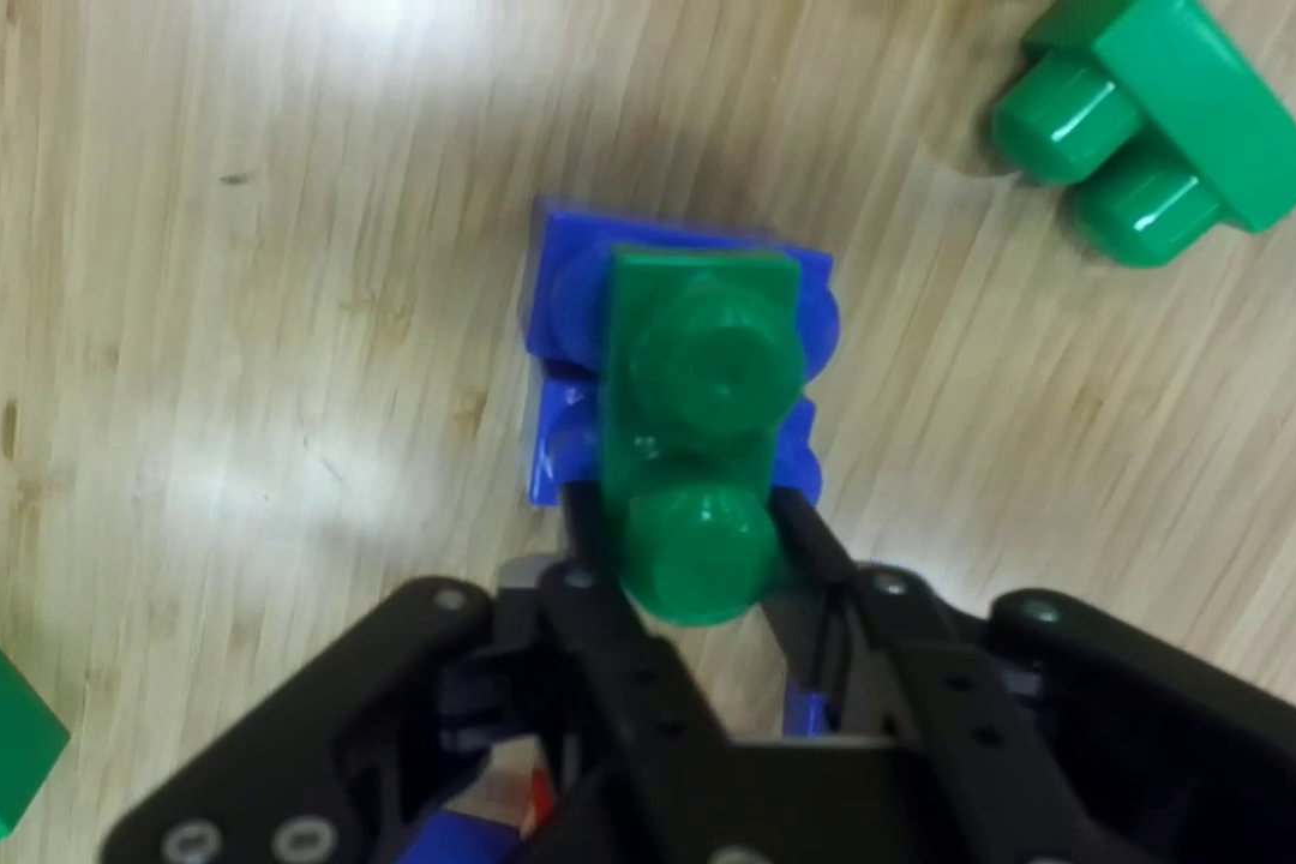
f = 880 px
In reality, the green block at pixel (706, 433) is 3cm wide.
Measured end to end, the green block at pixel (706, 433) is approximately 6cm.
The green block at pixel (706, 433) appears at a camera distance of 14cm.
